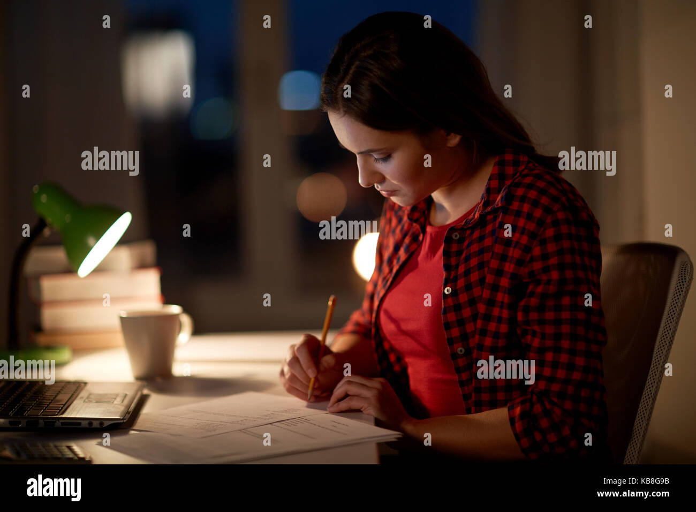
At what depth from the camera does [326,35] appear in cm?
237

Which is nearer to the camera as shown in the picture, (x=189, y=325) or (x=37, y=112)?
(x=189, y=325)

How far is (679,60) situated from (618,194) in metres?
0.65

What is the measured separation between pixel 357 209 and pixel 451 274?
4.29 ft

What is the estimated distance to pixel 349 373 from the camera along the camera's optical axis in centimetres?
117

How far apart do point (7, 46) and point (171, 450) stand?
172 cm

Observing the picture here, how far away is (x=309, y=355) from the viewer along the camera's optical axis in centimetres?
105

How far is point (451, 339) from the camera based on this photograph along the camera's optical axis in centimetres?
102

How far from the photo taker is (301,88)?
7.45 feet

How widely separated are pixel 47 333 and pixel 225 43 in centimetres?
131

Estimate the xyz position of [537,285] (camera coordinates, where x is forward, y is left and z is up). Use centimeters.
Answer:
(89, -27, -4)

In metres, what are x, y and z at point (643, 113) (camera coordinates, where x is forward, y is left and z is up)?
(1.54, -0.74, 0.36)

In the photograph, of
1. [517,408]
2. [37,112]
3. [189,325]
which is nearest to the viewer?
[517,408]

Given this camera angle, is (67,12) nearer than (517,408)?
No

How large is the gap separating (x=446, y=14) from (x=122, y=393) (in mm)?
1802

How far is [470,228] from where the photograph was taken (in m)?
1.04

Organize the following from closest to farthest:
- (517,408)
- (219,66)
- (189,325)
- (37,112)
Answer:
(517,408)
(189,325)
(37,112)
(219,66)

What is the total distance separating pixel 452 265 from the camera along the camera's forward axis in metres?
1.04

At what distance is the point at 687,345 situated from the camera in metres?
1.35

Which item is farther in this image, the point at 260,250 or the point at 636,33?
the point at 260,250

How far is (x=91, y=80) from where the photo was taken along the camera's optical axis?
202 cm

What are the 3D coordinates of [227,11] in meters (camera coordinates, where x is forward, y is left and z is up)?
(2.21, 0.43, 0.88)

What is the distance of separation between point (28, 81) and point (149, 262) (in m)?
0.78
